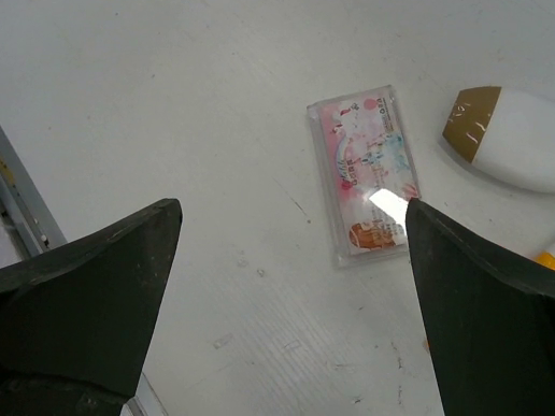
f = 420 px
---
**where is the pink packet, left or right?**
Right.

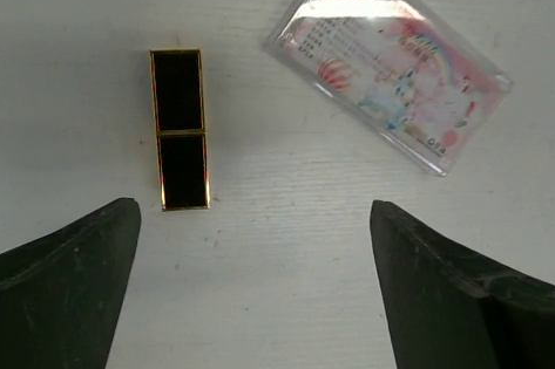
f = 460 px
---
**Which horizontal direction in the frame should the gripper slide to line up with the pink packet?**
Right.

